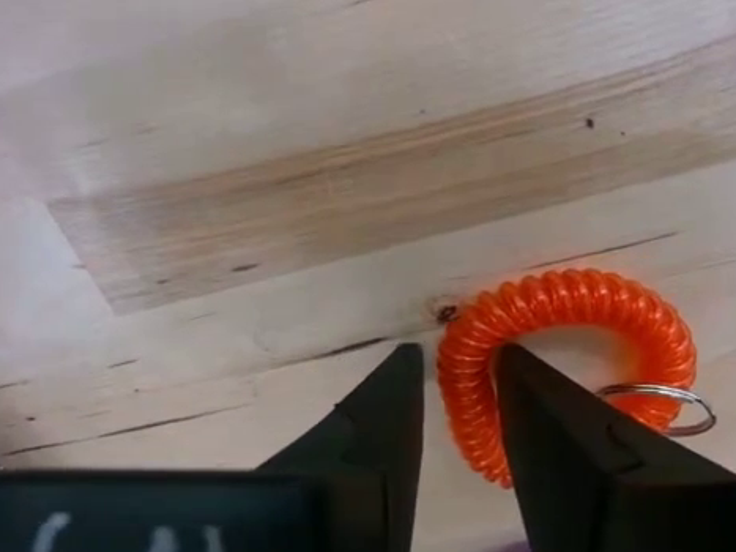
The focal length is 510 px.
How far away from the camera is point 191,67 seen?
0.264ft

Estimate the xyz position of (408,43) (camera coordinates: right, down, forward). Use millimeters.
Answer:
(6, -35, 76)

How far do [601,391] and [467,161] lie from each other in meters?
0.05

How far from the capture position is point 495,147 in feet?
0.27

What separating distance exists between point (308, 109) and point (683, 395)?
3.42 inches

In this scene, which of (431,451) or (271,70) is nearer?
(271,70)

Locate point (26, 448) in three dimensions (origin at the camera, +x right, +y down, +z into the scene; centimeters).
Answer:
(-7.5, 3.8, 12.1)

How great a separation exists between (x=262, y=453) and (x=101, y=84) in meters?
0.08

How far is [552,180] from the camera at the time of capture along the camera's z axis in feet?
0.27

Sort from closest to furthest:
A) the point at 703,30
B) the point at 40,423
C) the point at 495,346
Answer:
1. the point at 703,30
2. the point at 495,346
3. the point at 40,423

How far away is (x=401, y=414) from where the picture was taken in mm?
73

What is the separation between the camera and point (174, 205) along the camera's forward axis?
3.59 inches

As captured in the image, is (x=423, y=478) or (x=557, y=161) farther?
(x=423, y=478)

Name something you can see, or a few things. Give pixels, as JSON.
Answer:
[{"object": "orange keychain", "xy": [569, 365]}]

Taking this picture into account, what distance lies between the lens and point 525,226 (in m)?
0.09

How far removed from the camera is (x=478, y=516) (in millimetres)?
122

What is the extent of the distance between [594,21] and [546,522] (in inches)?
2.96

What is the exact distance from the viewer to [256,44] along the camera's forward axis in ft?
0.26
